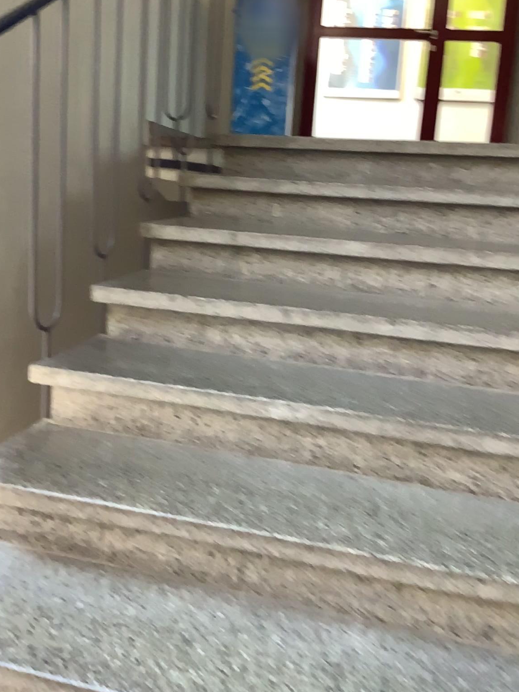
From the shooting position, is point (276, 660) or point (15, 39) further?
point (15, 39)

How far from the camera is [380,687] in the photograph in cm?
125

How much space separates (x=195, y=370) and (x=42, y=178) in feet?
3.38

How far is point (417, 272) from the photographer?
7.07 ft

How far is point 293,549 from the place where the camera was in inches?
55.6

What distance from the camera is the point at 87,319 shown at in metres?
2.41

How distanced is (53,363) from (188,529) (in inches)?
26.0

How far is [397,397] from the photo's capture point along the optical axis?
1714mm

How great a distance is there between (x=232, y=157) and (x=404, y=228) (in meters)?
0.75

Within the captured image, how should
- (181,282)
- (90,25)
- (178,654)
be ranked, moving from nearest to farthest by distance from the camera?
(178,654)
(181,282)
(90,25)

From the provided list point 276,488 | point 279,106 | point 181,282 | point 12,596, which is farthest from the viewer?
point 279,106

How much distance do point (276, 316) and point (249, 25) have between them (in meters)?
3.15

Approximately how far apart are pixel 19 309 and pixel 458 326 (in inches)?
50.9

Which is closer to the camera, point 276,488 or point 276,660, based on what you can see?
point 276,660

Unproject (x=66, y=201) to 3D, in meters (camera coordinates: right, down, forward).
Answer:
(-0.67, -0.50, 2.48)

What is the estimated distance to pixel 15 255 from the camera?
2107 millimetres

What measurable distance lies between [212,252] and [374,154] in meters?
0.77

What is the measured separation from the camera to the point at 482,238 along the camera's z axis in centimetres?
229

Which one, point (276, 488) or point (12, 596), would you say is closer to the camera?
point (12, 596)

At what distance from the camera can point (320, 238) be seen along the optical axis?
2263 mm

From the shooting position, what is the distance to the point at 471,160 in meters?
2.59

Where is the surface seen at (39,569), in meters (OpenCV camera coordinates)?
(-0.46, 0.46, 1.51)

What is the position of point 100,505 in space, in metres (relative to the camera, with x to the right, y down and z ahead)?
(-0.32, 0.32, 1.48)
